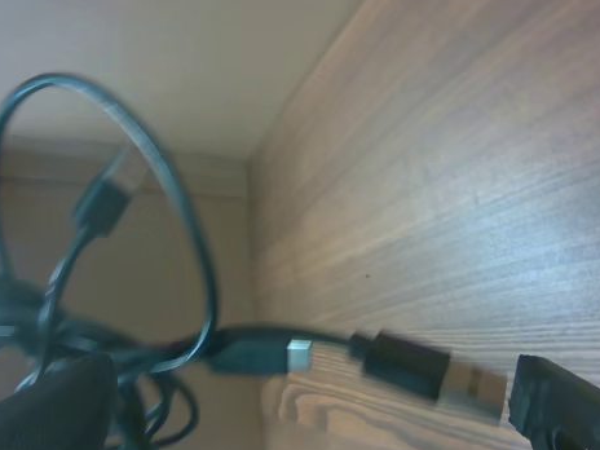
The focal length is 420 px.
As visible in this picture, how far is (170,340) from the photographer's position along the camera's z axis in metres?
0.951

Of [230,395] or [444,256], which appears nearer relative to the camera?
[444,256]

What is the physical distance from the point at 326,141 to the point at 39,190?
0.669 m

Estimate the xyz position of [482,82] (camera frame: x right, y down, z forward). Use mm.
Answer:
(195, -152, 434)

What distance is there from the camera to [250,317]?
1026mm

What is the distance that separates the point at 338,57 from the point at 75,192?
26.47 inches

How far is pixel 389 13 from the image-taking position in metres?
0.592

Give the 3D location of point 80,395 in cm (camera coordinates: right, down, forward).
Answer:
(-4.2, 3.3, 8.3)

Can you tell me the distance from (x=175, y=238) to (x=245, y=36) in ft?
1.665

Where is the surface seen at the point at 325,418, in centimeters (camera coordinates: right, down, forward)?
(4.4, 32.9, 71.3)

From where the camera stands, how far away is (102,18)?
667 millimetres

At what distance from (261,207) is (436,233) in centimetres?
61.2

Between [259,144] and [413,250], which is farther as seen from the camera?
[259,144]

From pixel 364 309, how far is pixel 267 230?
438 millimetres

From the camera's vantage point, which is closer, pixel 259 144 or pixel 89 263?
pixel 89 263

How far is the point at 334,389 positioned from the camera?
690 millimetres

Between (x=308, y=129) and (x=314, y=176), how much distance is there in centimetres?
10.1

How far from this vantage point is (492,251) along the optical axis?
16.40 inches

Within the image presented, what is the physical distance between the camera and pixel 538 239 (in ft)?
1.212

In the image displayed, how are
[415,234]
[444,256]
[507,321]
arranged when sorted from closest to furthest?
[507,321], [444,256], [415,234]

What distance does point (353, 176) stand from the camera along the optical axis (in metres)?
0.663

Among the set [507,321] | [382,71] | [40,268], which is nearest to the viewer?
[507,321]

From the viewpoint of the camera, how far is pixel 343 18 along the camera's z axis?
2.304ft
